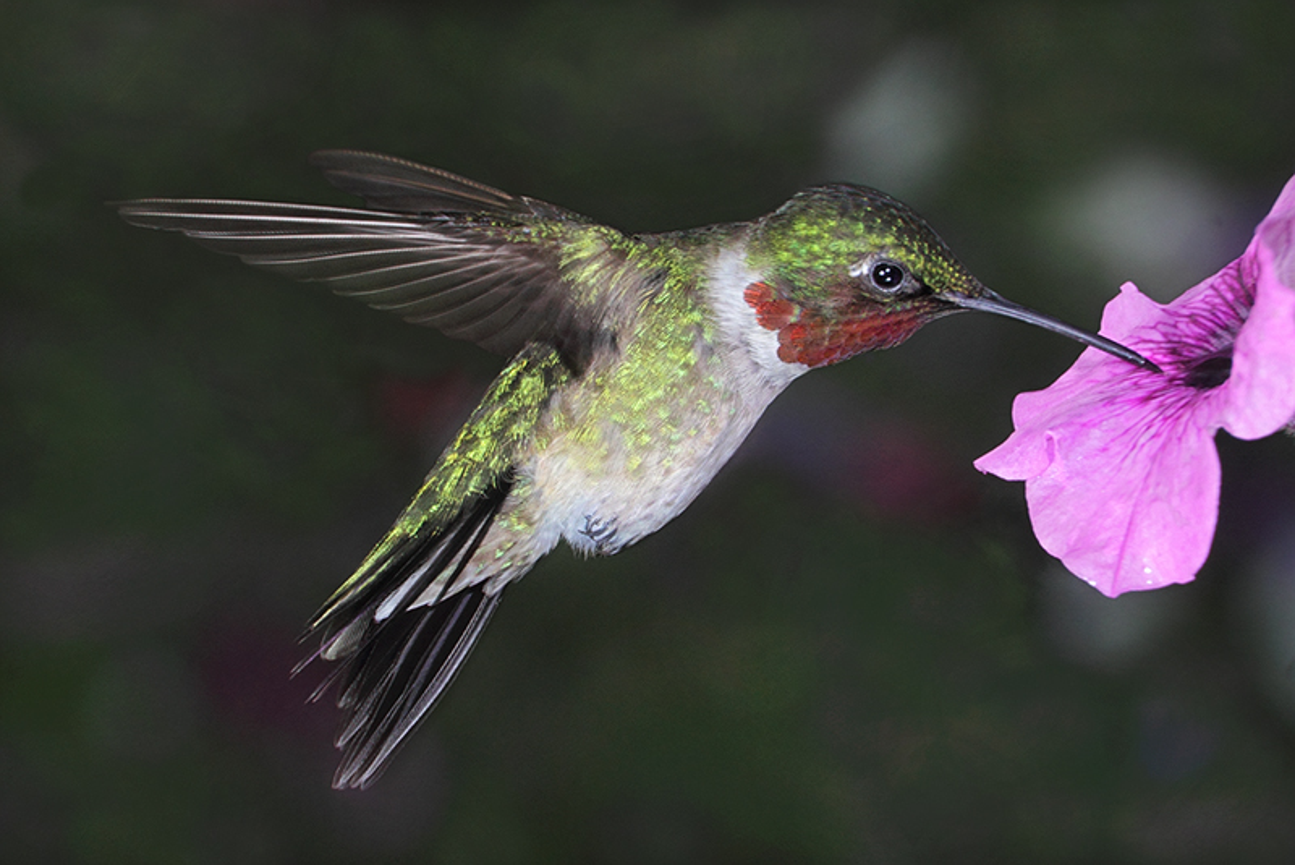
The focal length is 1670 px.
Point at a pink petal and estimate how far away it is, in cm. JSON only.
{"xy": [1129, 499], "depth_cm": 12.2}
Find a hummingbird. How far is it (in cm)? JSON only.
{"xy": [568, 378], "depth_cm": 14.5}
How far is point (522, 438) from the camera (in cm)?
14.5
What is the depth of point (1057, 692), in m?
0.193
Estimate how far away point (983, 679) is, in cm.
19.8
